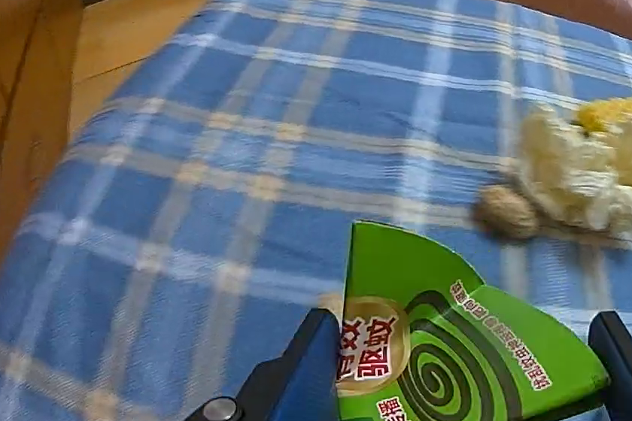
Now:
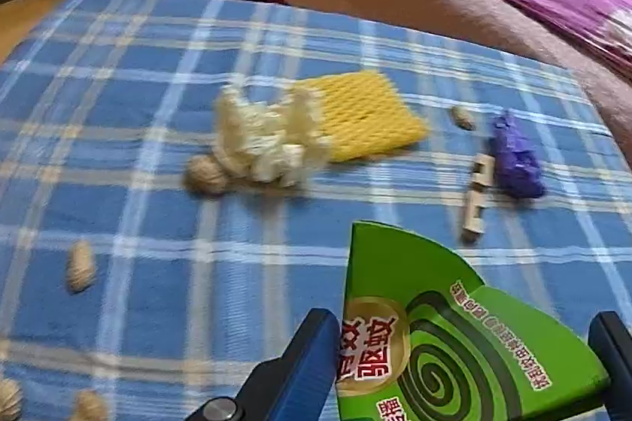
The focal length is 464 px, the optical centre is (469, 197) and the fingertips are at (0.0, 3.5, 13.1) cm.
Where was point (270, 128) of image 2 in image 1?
[599, 163]
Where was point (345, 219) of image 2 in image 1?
out of view
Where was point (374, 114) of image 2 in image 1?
out of view
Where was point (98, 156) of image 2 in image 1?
[337, 170]
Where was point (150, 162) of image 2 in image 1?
[418, 185]
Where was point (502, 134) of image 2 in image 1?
out of view
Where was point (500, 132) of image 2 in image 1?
out of view
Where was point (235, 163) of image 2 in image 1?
[552, 202]
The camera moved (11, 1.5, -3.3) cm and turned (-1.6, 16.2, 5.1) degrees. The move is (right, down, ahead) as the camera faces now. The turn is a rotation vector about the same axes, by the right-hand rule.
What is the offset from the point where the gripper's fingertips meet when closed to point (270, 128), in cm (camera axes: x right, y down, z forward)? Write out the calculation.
Same point in image 1: (599, 163)
Lens distortion: too large to triangulate
Estimated depth ~ 24.2 cm
Right of the camera ~ -11.2 cm
Down from the camera ~ -3.9 cm
Offset = (right, down, depth) - fingertips = (-11.2, -3.9, 24.2) - (0.0, 3.5, 13.1) = (-11.2, -7.4, 11.1) cm
Between the fingers? no
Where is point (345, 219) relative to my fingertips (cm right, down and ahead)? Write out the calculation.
Same point in image 1: out of view, so can't triangulate
Estimated depth ~ 26.2 cm
Right of the camera ~ -7.2 cm
Down from the camera ~ 1.3 cm
Offset = (right, down, depth) - fingertips = (-7.2, 1.3, 26.2) - (0.0, 3.5, 13.1) = (-7.2, -2.2, 13.1) cm
Between the fingers? no
